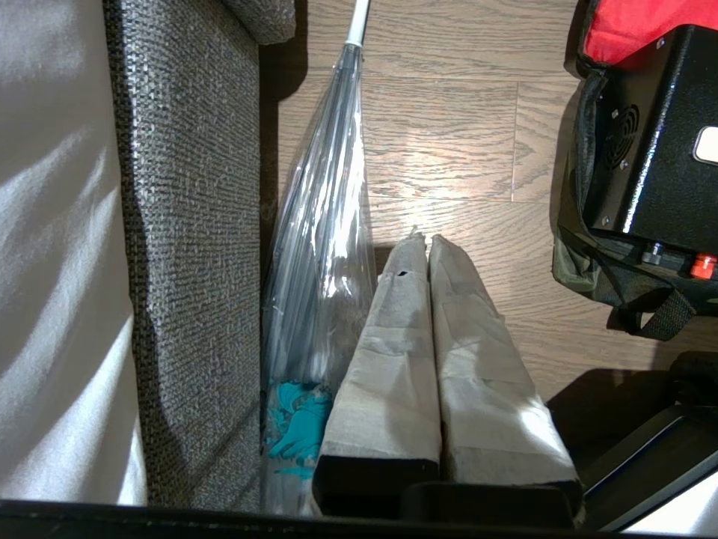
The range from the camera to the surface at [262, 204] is 60.7 centimetres.
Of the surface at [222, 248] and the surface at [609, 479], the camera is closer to the surface at [222, 248].
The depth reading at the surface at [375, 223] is 60.2 centimetres.
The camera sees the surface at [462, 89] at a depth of 57.9 centimetres.
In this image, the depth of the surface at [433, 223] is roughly 59.8 centimetres.
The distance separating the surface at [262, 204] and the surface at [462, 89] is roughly 28.1 centimetres.
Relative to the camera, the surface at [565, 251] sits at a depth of 58.2 centimetres.
